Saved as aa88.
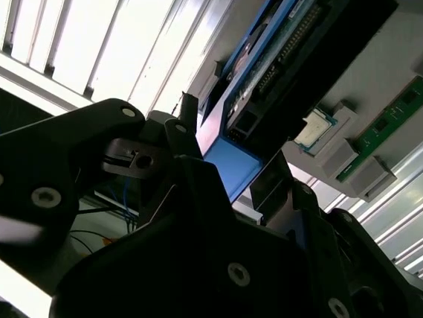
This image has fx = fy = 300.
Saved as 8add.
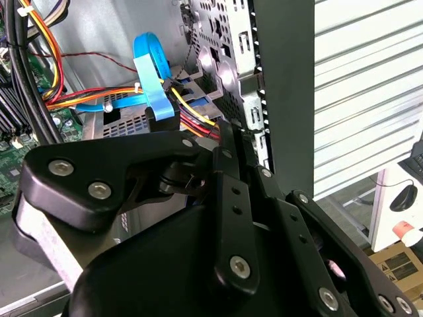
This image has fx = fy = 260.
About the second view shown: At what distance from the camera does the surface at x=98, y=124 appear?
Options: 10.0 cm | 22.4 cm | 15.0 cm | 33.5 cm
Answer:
22.4 cm
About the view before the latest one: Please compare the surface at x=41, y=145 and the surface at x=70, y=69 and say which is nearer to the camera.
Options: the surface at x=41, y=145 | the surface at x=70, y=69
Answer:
the surface at x=41, y=145
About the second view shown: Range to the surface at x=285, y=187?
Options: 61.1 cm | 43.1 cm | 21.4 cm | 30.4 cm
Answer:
21.4 cm
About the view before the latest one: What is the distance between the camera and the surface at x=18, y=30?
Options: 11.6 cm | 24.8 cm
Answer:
24.8 cm
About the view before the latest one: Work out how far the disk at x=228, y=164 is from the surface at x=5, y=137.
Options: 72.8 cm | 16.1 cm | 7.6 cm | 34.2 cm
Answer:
7.6 cm
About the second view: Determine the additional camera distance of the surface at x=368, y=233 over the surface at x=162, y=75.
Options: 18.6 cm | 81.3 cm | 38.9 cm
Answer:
81.3 cm
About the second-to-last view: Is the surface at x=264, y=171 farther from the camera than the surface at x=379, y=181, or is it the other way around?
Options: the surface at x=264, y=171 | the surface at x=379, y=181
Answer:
the surface at x=379, y=181
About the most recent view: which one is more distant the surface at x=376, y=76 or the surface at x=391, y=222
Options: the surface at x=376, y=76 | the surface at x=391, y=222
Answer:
the surface at x=391, y=222
